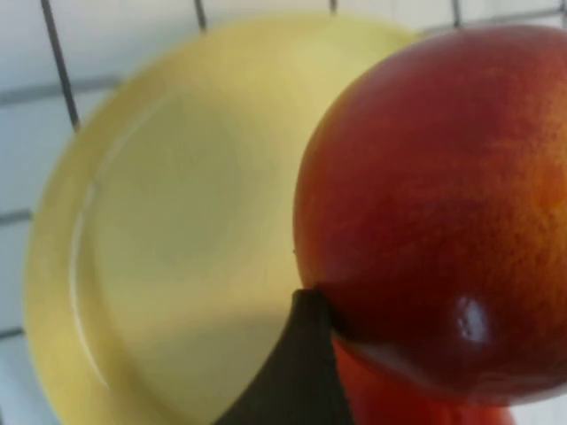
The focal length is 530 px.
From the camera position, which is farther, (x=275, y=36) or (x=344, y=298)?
(x=275, y=36)

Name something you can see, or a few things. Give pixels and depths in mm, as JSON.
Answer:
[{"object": "yellow plate", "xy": [178, 204], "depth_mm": 204}]

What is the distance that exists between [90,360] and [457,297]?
0.156 m

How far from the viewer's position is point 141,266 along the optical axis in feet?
0.670

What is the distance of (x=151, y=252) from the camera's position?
0.204 metres

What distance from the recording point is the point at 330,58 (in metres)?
0.203

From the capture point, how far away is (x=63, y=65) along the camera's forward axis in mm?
193

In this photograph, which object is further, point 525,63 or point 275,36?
point 275,36

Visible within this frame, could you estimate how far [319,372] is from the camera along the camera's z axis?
3.28 inches

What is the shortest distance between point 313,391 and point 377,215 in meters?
0.030

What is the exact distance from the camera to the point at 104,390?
0.660 feet

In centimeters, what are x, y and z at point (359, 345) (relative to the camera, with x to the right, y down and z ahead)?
(1.5, 2.4, 10.0)

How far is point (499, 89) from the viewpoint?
8.4cm

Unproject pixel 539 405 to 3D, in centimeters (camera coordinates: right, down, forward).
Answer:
(11.9, 8.6, 24.8)

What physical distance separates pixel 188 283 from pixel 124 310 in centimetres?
2.6

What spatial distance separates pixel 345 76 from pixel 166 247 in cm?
9.5

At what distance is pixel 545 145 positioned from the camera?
80 mm
